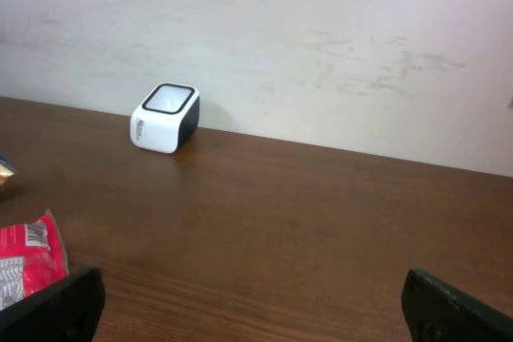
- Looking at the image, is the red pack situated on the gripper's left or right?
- left
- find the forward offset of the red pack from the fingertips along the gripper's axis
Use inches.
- 4.7 in
